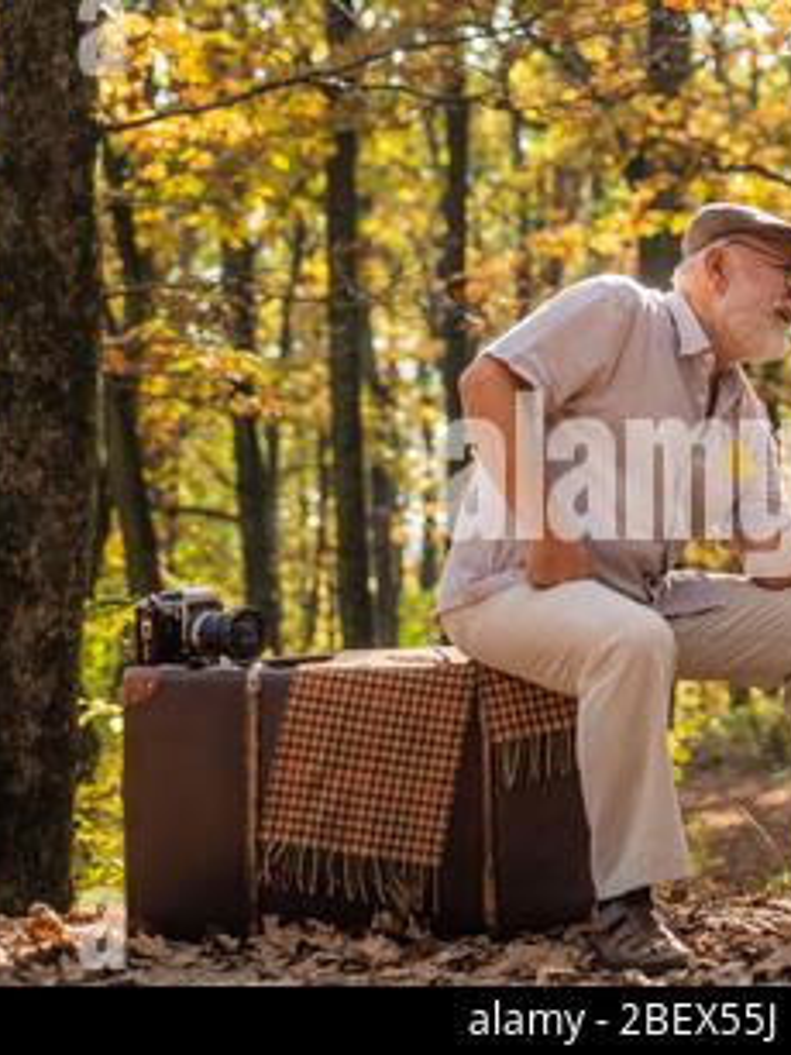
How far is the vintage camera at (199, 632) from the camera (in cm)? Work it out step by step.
Opposite edges: (132, 627), (265, 627)
True size ≈ 37.6 cm
Size in pixels = 265 − 132 = 133 px
Focal length ≈ 1830 px
Distance from the camera = focal length × true size ÷ size in pixels = 1830 × 37.6 ÷ 133 = 517.4 cm
